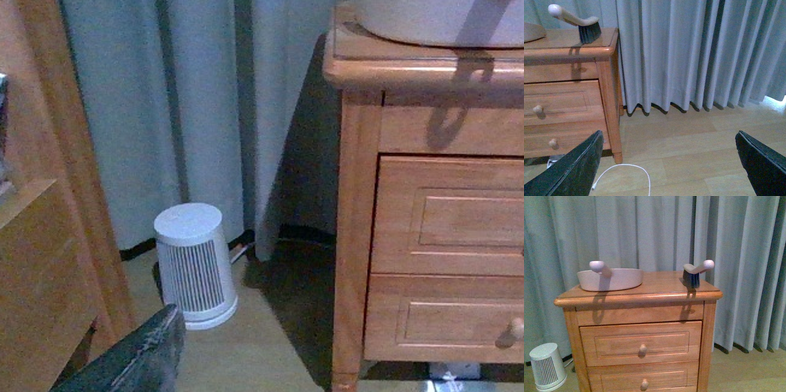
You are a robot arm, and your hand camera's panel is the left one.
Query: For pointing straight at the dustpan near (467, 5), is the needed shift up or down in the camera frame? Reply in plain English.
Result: Going by the hand-eye camera, the hand must shift toward the dustpan near (467, 5) up.
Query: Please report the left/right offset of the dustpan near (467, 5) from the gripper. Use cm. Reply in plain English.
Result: Centering the tool tip on the dustpan near (467, 5) calls for a sideways translation of 11.2 centimeters to the right.
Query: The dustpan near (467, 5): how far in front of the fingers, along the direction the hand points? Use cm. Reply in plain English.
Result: Ignoring sideways offset, the dustpan near (467, 5) is ahead of the fingertips along the gripper's axis by 38.4 centimeters.
